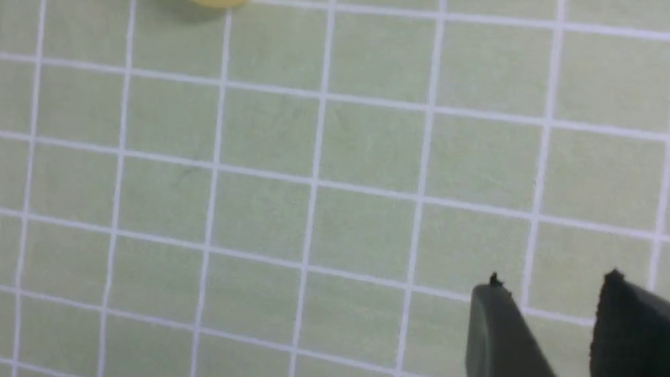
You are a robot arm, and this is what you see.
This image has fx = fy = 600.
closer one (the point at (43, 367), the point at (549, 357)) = point at (549, 357)
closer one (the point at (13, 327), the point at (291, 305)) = point at (291, 305)
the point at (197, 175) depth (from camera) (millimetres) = 313
